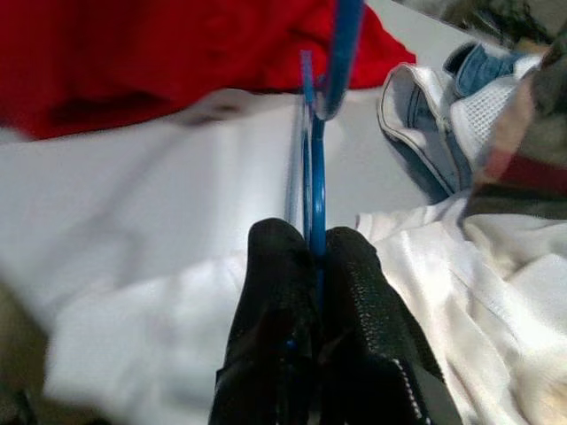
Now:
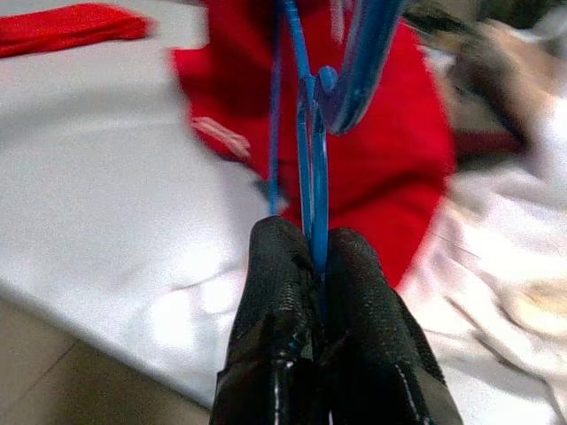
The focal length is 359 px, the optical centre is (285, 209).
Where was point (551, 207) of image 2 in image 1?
out of view
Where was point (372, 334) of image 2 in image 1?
on the gripper
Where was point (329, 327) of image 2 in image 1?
on the gripper
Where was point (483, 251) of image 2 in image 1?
[511, 316]
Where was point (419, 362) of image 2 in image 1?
on the gripper
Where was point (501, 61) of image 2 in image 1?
out of view
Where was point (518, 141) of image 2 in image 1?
out of view
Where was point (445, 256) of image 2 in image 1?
[460, 309]
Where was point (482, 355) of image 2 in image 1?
out of view
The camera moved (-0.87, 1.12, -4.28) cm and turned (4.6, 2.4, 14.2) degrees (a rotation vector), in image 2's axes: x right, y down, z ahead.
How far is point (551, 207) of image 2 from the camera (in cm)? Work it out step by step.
Match in image 1: out of view, so can't triangulate
Depth by eye ≈ 20.4 cm
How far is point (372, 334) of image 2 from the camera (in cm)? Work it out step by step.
Match in image 1: it moves with the camera, so can't triangulate
Depth by eye ≈ 5.9 cm
